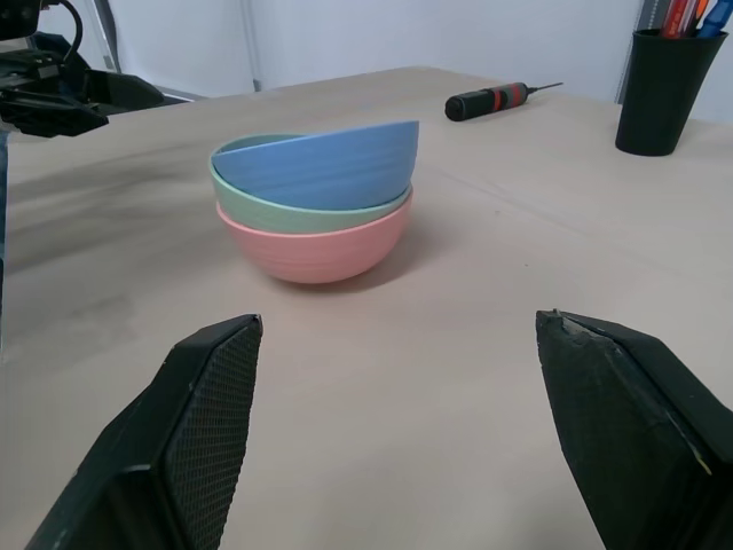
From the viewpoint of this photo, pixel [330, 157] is 25.2 centimetres away.
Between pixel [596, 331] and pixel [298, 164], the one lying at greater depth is pixel [298, 164].
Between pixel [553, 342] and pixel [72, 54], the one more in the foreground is pixel [553, 342].
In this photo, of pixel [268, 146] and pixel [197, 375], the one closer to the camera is pixel [197, 375].
